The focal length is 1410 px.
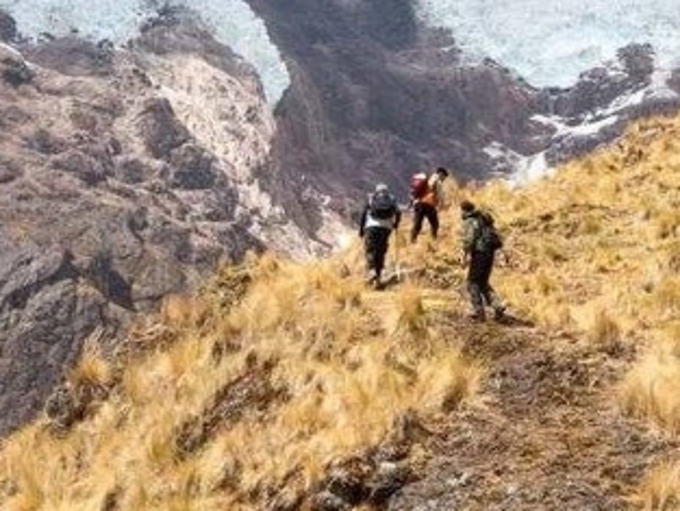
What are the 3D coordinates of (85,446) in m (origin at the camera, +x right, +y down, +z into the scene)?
(-3.77, 2.83, 20.89)

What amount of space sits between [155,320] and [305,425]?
7955mm

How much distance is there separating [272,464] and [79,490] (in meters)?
4.53

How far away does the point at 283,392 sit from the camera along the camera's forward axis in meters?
18.1

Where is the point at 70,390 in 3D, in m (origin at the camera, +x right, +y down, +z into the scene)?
(-4.41, 2.20, 23.05)

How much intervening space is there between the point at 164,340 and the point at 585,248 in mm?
7486

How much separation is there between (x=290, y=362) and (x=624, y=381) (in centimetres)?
480

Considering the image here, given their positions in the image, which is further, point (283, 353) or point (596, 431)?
point (283, 353)

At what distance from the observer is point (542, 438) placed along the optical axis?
1473 centimetres

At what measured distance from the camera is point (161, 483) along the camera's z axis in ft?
56.9

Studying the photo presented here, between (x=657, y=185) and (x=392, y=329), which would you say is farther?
(x=657, y=185)

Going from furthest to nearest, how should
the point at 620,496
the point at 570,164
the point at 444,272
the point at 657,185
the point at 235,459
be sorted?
the point at 570,164, the point at 657,185, the point at 444,272, the point at 235,459, the point at 620,496

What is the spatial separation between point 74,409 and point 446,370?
849 centimetres

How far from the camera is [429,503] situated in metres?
14.0

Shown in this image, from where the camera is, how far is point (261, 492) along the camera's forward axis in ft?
51.4

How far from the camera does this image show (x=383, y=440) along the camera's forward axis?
1528 centimetres

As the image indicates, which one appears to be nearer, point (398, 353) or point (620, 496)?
point (620, 496)

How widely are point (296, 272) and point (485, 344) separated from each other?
18.9 feet

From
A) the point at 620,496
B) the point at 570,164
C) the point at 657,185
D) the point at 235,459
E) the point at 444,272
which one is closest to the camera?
the point at 620,496

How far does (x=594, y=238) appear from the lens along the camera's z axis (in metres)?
25.2

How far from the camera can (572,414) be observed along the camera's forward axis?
15.4 metres

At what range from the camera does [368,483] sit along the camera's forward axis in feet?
48.3

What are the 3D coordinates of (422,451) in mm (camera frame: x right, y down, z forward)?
(880, 2082, 15019)
